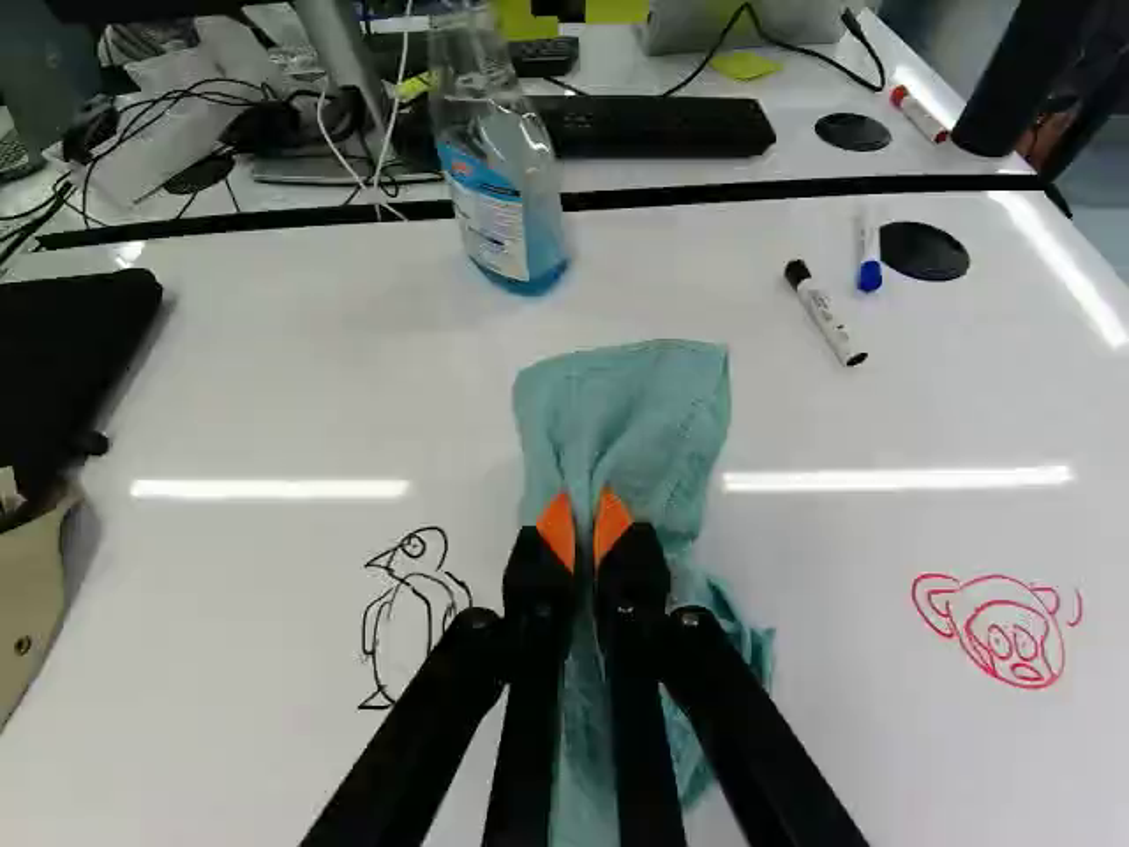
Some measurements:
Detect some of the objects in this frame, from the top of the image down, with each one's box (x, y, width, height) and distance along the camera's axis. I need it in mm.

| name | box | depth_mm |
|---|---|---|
| clear bottle | [430, 0, 140, 295] | 304 |
| black keyboard | [365, 32, 214, 49] | 616 |
| yellow sticky note | [711, 51, 70, 30] | 604 |
| red marker | [891, 85, 58, 60] | 526 |
| black keyboard | [531, 95, 245, 64] | 490 |
| blue marker | [857, 205, 25, 88] | 406 |
| black marker | [785, 259, 83, 108] | 364 |

